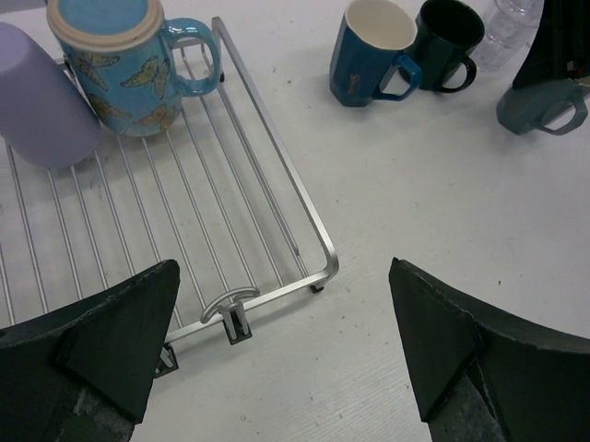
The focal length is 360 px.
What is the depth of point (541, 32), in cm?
38.8
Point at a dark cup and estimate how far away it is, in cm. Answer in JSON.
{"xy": [452, 28], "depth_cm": 48.7}
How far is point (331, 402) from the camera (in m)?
0.342
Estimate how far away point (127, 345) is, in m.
0.113
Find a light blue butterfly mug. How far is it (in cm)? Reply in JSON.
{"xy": [117, 41], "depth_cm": 26.1}
